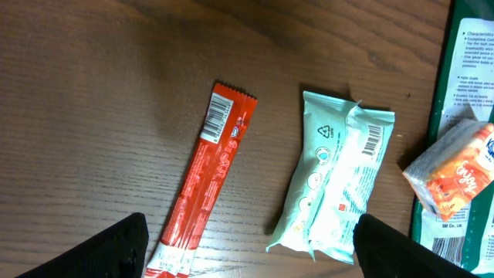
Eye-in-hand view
> If the pale green pack and the red stick sachet near (205, 185) got mixed up and traded places, where would the red stick sachet near (205, 185) sit relative to the pale green pack afterward, left or right?
right
> Were the red stick sachet near (205, 185) swapped with the pale green pack, would the red stick sachet near (205, 185) move toward the right side of the frame?
yes
